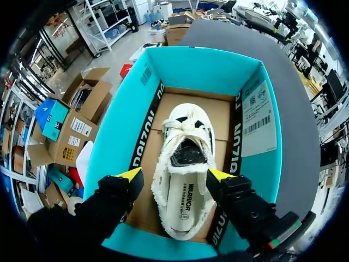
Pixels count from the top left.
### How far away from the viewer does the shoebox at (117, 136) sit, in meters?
Somewhere near 0.15 meters.

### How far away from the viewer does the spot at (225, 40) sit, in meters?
Somewhere near 0.41 meters.

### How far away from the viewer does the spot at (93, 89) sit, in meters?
Somewhere near 1.00 meters.

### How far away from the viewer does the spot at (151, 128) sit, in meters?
Somewhere near 0.27 meters.

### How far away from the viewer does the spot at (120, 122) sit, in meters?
Somewhere near 0.15 meters.

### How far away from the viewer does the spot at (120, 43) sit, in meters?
Somewhere near 2.07 meters.

